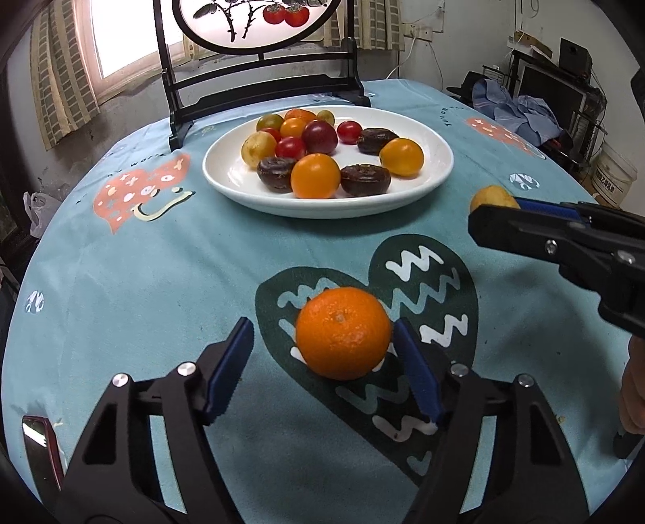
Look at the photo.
### Find how much deeper the worktop at (141, 282) is than the mandarin at (343, 333) in this image. No need to be exact.
0.05m

### Pixel (306, 329) or pixel (396, 128), farther from camera?
pixel (396, 128)

### How far does pixel (179, 213) lie from the point of view of this shot? No need to be exact.
0.21m

### Say the depth of pixel (162, 172). No need to be exact.
0.26m

### What distance is pixel (364, 417) from the camera at? No need to be exact.
0.10m

### Between the mandarin at (343, 333) and the worktop at (141, 282), what's the distance? No need to be exact.
0.16m

